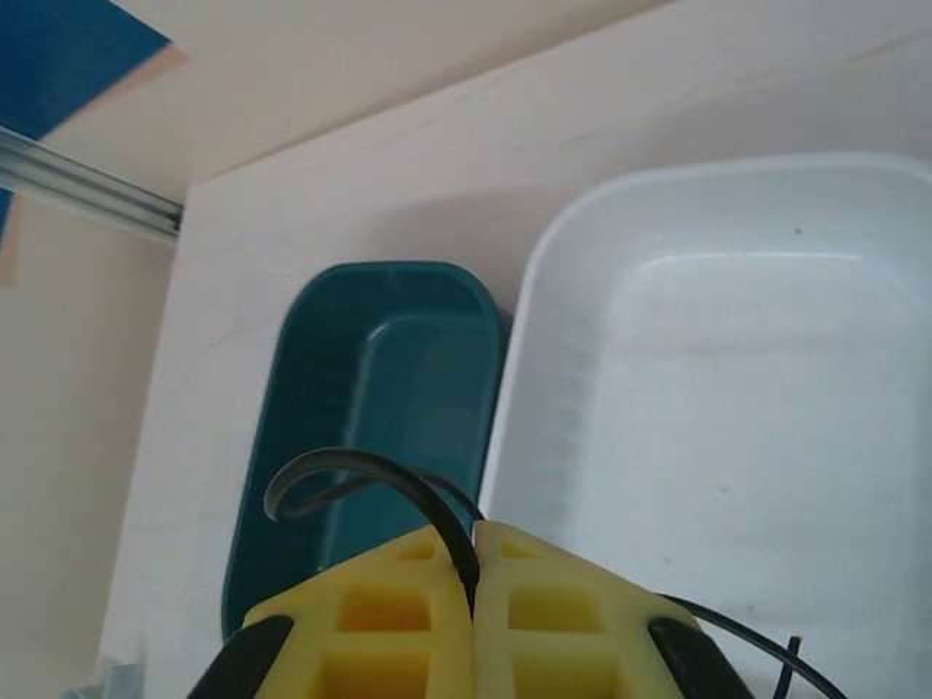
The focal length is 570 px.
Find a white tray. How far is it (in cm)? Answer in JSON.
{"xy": [714, 423], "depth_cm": 25.4}
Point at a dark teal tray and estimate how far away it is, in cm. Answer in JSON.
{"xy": [389, 356], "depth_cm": 38.0}
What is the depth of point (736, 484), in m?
0.244
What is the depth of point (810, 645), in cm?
21.8
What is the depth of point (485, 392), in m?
0.256
